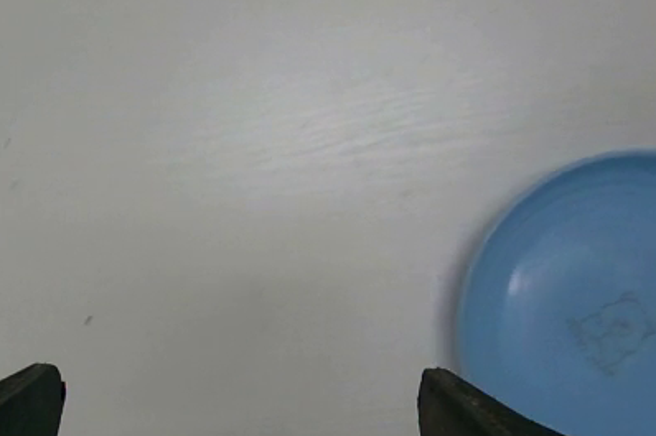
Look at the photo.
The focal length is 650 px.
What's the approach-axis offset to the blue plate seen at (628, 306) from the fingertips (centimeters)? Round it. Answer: 16
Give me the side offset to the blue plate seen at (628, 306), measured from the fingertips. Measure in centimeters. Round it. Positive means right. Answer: 22
